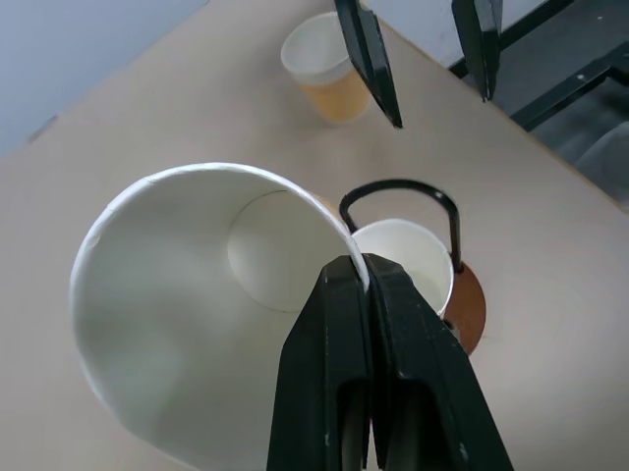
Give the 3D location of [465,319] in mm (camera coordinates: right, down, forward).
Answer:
(110, 60, 281)

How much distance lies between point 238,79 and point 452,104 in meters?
0.255

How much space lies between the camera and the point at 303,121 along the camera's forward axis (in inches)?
15.96

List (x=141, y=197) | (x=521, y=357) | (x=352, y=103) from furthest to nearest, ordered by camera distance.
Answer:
(x=352, y=103), (x=521, y=357), (x=141, y=197)

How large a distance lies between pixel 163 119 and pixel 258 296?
1.349ft

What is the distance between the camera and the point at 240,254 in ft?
0.506

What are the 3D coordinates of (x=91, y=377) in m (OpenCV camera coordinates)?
(-0.049, 0.031, 0.084)

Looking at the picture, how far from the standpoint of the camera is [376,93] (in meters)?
0.170

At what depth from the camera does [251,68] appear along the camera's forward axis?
18.33 inches

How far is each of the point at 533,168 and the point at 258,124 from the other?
0.273 meters

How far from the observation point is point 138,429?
3.35 inches

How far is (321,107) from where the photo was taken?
0.378 metres

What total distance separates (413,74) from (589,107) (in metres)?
0.895

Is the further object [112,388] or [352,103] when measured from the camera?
[352,103]

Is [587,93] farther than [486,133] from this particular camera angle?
Yes

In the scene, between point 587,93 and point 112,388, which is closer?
point 112,388

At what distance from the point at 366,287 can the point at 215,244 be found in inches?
3.26

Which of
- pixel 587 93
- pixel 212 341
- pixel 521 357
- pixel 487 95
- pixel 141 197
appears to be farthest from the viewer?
pixel 587 93

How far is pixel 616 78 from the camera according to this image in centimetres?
95.3

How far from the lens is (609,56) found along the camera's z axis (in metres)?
0.953

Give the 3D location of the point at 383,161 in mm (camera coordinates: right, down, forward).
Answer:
(64, -70, 357)

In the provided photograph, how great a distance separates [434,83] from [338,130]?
0.102 meters

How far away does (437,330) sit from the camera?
0.066 m
